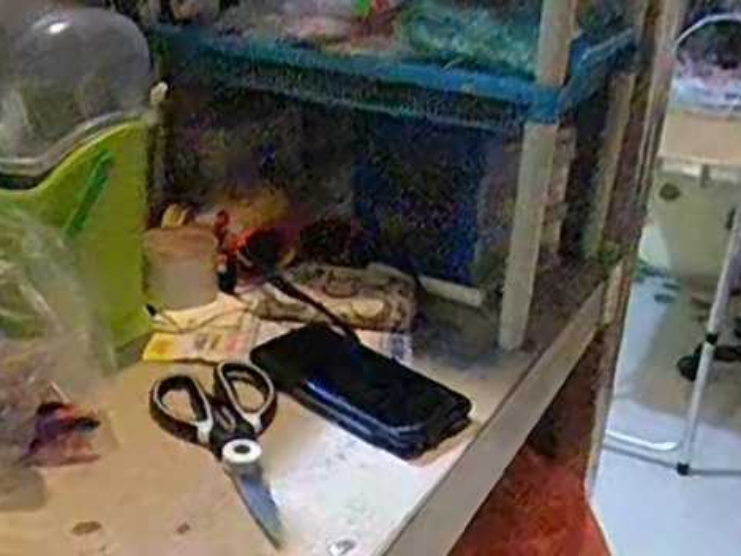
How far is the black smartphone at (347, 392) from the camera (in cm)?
68.3
